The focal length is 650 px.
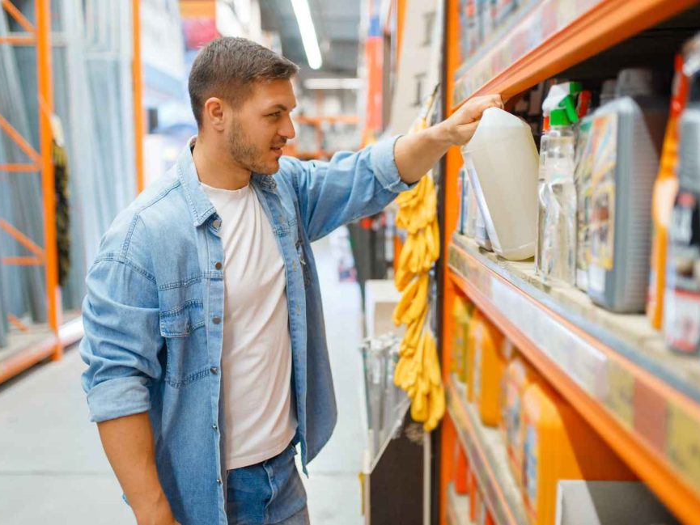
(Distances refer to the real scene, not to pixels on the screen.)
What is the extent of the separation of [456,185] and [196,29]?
771 centimetres

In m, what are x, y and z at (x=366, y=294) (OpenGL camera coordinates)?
(0.10, -0.20, -3.98)

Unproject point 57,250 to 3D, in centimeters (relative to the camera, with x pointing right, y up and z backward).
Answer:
(-234, 10, -520)

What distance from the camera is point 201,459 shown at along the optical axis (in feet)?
4.91

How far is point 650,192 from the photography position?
2.51ft

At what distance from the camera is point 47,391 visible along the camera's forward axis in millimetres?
4286

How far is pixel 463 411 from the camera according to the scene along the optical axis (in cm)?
182

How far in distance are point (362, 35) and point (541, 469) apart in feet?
36.3

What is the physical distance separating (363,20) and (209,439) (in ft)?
31.7

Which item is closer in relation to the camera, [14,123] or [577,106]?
[577,106]

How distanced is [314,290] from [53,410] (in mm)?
2829

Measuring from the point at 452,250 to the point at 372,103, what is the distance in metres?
6.29

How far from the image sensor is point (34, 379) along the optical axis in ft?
14.8

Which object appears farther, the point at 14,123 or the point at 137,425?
the point at 14,123

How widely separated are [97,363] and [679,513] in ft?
3.80

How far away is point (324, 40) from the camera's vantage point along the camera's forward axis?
17816 mm

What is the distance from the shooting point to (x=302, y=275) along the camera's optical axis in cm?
169

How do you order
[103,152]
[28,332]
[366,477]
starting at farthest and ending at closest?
[103,152] > [28,332] > [366,477]

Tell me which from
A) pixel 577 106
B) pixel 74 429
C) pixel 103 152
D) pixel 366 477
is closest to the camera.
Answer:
pixel 577 106

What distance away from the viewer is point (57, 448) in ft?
11.1

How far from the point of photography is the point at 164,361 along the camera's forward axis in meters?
1.52

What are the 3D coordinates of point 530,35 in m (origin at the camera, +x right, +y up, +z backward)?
(0.30, 0.37, -1.06)

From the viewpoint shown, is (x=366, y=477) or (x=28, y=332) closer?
(x=366, y=477)
